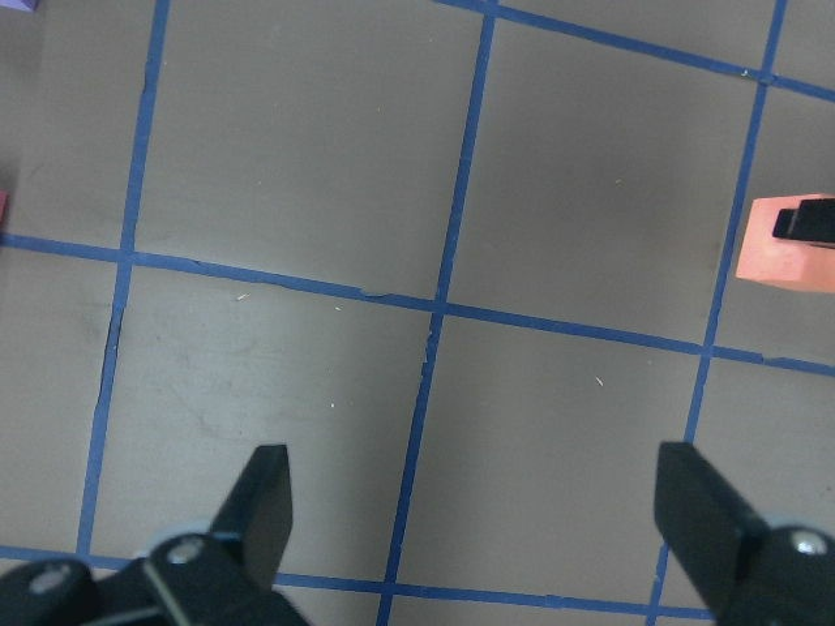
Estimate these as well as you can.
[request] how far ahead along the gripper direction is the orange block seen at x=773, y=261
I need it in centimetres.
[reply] 28.1cm
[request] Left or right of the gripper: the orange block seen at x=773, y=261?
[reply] Right
